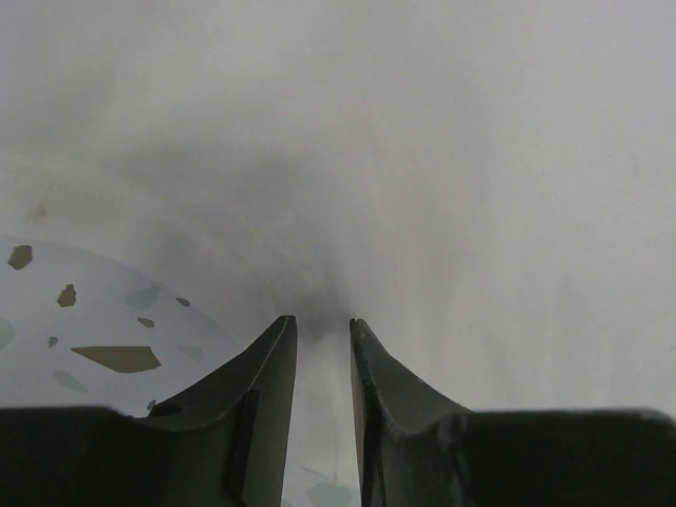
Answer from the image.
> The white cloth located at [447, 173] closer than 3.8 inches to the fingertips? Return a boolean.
True
